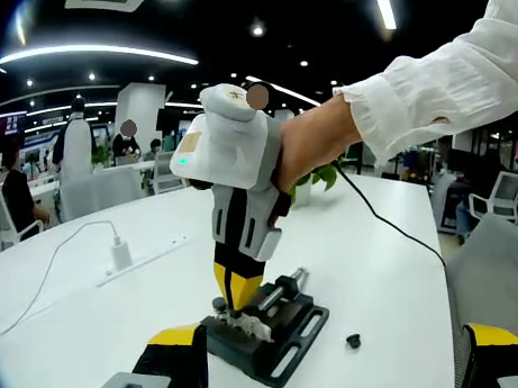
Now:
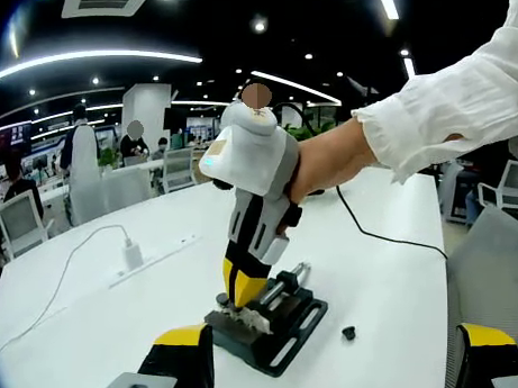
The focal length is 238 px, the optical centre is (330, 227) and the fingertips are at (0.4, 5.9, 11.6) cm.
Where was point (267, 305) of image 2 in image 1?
[267, 311]
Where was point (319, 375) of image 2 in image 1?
[322, 383]
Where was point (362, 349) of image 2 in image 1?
[365, 357]
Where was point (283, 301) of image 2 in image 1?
[283, 308]
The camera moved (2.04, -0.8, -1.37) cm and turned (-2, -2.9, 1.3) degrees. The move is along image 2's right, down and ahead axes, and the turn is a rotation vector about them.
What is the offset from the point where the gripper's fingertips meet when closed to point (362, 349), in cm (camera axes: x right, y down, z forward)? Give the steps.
In image 1: (365, 357)
Lens distortion: too large to triangulate
Depth by eye ≈ 27.5 cm
Right of the camera ≈ 4.1 cm
Down from the camera ≈ 15.7 cm
Offset = (right, down, depth) - fingertips = (4.1, 15.7, 27.5) - (0.4, 5.9, 11.6) = (3.7, 9.8, 15.9) cm
Would closing now pinch that exact spot? no
